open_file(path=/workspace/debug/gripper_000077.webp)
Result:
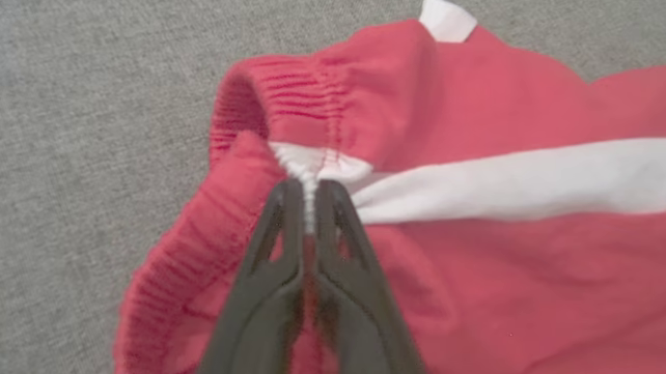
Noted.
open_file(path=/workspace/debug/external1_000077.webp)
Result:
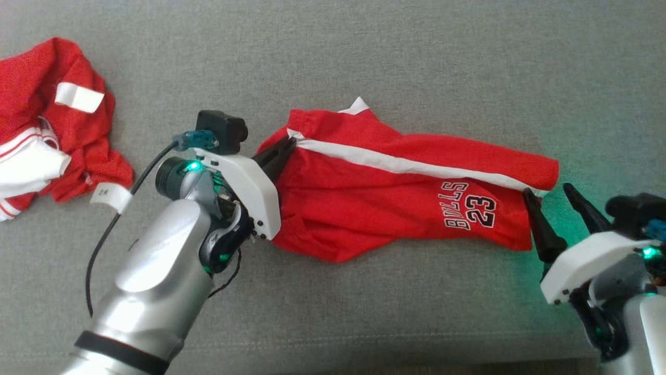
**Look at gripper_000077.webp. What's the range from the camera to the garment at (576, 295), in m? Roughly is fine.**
0.13 metres

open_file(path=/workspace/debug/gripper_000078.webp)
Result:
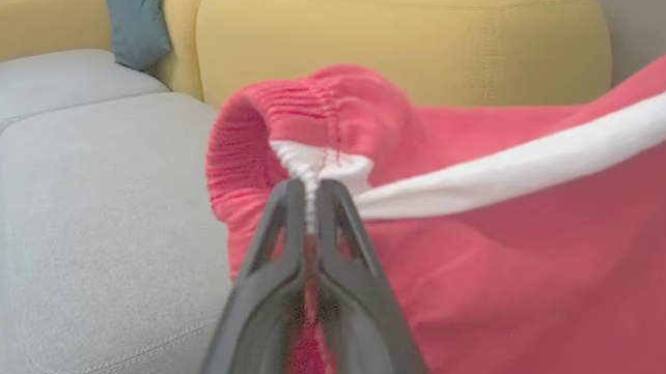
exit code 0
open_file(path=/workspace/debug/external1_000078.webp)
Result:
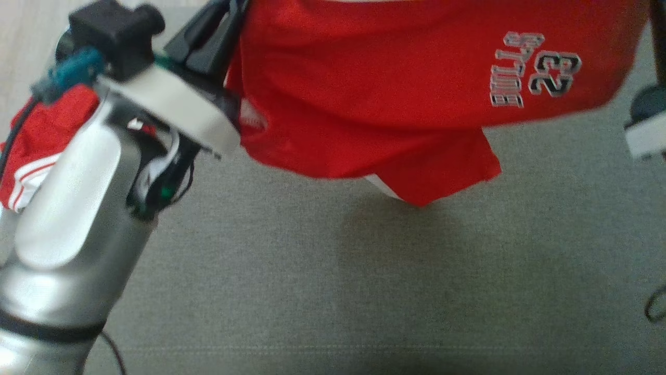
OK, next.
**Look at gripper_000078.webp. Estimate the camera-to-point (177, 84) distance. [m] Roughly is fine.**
1.75 metres

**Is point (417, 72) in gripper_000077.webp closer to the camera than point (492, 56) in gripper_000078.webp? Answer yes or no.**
yes

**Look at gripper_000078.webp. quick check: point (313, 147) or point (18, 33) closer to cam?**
point (313, 147)

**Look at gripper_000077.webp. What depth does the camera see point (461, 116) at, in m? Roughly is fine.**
0.14 metres

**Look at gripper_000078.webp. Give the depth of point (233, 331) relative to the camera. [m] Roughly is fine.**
0.07 metres

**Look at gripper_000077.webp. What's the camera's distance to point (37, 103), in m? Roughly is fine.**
0.12 metres

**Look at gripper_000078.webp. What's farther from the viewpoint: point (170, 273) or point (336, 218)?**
point (170, 273)

